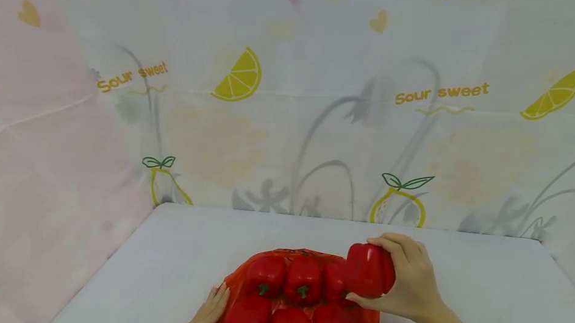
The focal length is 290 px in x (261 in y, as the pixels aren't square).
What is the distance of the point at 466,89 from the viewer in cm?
48.2

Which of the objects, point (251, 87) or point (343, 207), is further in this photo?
point (343, 207)

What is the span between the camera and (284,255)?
55.5 centimetres

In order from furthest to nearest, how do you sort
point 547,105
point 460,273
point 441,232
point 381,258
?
1. point 441,232
2. point 460,273
3. point 547,105
4. point 381,258

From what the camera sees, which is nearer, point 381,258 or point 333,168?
point 381,258

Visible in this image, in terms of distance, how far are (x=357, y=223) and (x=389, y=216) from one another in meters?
0.084

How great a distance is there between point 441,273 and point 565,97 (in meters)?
0.444

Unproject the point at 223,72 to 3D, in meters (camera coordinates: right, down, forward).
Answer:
(-0.116, -0.180, 0.557)

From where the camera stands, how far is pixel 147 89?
2.104 feet

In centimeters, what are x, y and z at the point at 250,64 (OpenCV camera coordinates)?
(-6.5, -19.4, 54.2)

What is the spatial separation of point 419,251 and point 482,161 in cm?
33.0

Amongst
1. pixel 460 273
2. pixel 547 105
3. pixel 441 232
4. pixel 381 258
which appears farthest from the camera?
pixel 441 232

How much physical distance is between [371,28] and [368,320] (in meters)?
0.525

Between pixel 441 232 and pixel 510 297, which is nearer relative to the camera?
pixel 510 297

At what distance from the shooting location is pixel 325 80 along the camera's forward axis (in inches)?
21.03

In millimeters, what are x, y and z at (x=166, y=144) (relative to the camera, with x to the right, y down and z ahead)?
(-274, -43, 703)

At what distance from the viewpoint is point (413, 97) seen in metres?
0.526

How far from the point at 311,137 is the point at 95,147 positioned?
410 mm

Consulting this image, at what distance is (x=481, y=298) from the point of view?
50.2 centimetres

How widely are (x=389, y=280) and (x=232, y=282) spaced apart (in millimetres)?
295

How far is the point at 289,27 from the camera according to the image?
0.494 metres

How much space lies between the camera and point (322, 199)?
2.255ft

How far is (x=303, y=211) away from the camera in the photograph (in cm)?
71.7
